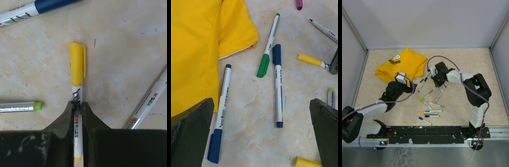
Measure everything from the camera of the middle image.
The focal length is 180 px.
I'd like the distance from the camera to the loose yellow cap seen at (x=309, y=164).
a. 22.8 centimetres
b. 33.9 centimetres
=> a
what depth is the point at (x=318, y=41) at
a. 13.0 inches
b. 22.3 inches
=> a
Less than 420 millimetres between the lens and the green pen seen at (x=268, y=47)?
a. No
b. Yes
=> b
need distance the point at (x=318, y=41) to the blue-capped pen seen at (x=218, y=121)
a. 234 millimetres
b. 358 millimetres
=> a
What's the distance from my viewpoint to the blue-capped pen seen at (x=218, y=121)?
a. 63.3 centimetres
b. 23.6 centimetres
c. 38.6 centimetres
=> b
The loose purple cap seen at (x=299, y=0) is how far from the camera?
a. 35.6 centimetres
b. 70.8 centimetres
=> a
